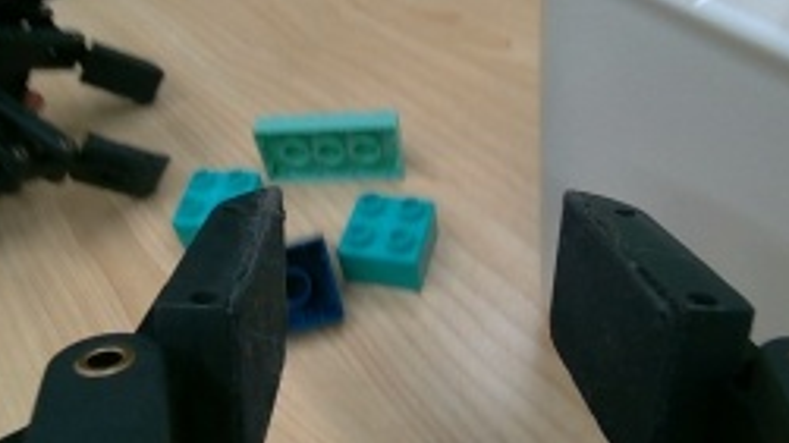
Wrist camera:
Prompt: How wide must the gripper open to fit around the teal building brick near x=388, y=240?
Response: Around 35 millimetres

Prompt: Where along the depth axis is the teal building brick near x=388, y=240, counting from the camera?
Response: Around 255 millimetres

